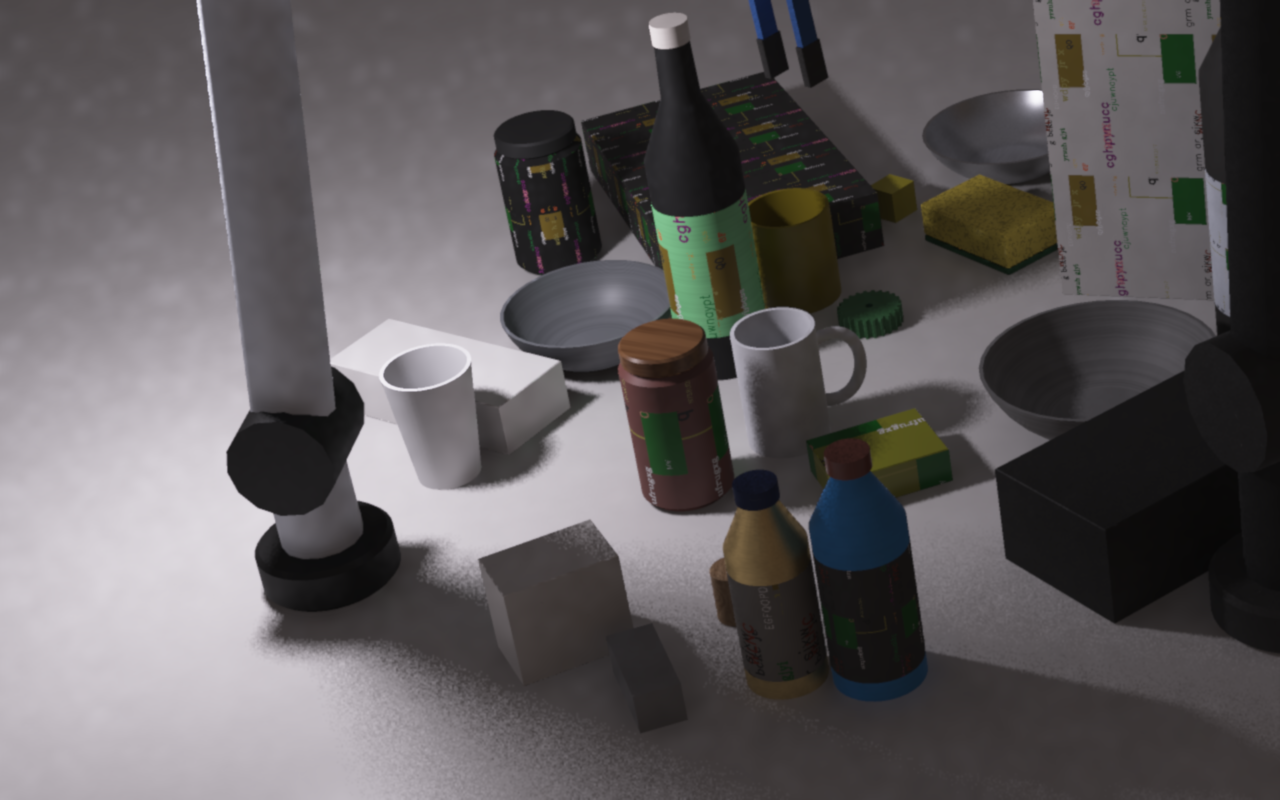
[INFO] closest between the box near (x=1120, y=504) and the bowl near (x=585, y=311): The box.
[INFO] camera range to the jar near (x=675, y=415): 2.0 meters.
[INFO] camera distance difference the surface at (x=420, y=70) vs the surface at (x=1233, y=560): 1.1 meters.
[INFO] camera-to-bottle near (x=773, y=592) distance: 1.8 meters.
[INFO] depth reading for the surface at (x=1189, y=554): 1.9 meters.
